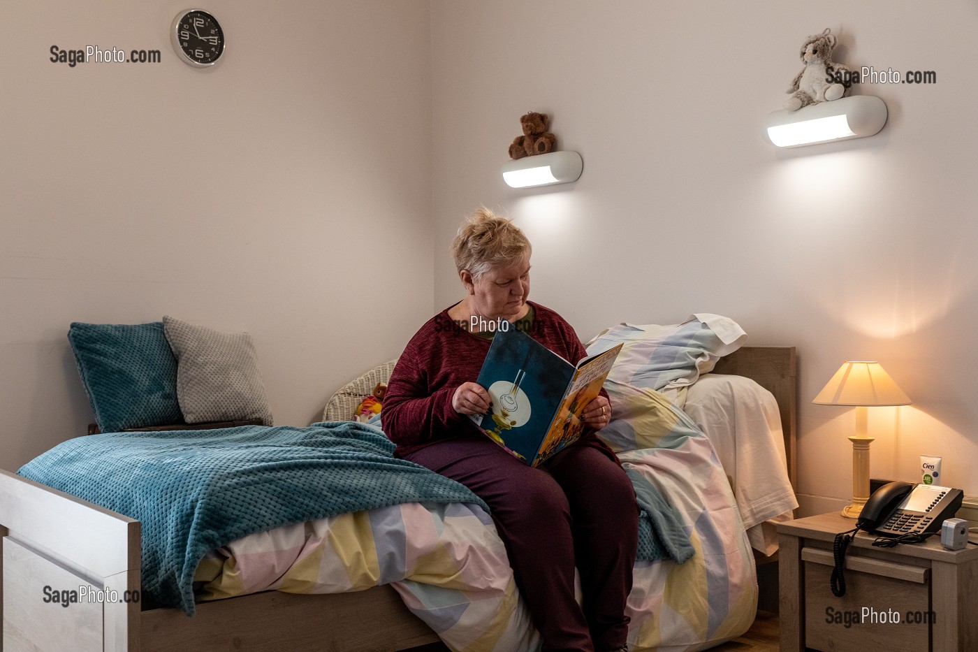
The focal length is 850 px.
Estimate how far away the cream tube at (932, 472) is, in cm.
221.3
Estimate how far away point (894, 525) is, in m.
1.993
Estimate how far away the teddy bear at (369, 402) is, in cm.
356.2
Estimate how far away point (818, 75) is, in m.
2.480
